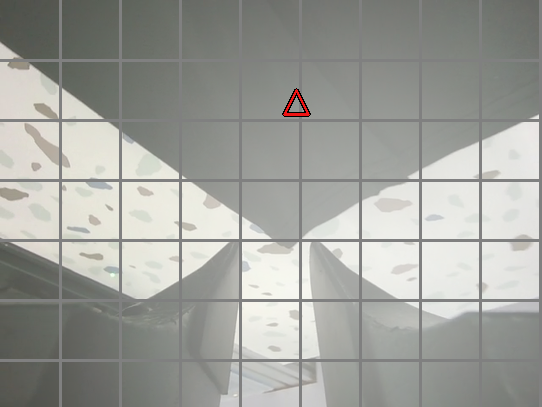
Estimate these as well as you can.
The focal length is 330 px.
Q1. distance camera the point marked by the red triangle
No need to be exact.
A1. 159 millimetres.

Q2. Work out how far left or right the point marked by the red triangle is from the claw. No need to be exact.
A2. Right: 10 millimetres.

